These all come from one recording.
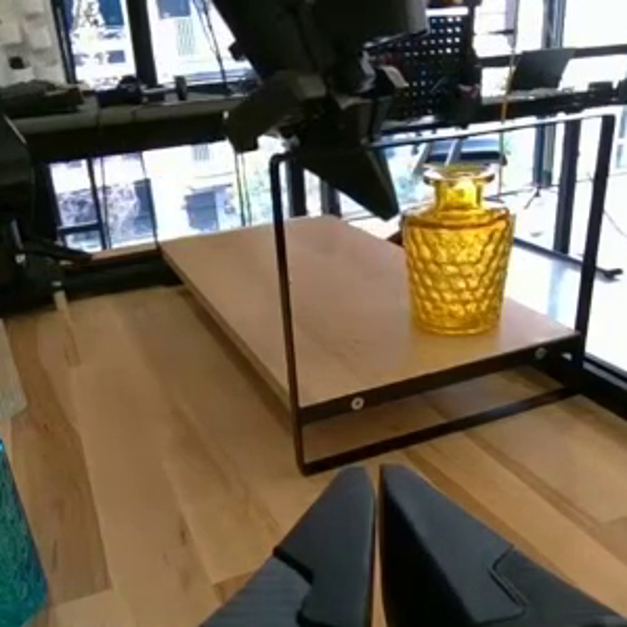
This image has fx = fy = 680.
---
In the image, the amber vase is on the right.
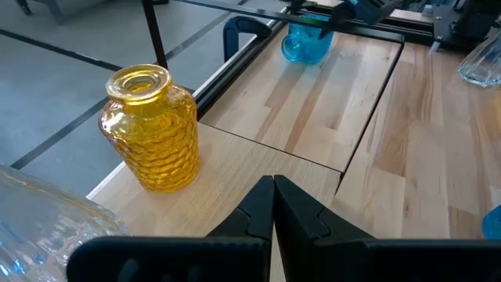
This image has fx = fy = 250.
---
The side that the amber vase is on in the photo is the left.
